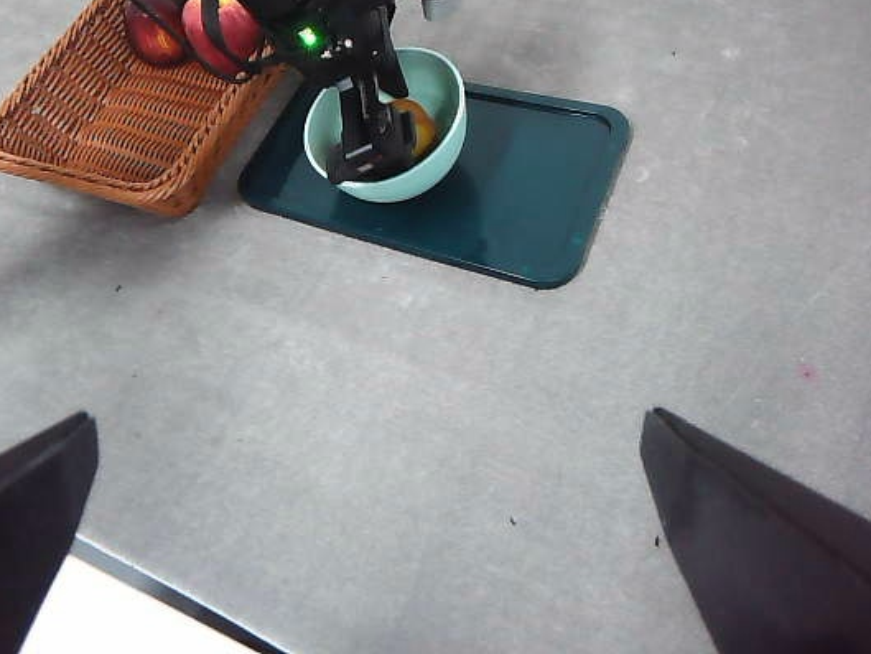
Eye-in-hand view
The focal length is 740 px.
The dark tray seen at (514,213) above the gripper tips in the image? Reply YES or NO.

YES

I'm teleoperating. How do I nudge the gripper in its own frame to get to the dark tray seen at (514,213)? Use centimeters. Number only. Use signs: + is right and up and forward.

10.2, -8.7, 38.9

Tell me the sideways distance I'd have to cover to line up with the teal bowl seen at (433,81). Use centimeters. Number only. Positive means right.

4.6

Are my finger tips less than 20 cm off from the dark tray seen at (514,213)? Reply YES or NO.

NO

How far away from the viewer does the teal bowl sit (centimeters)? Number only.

52.9

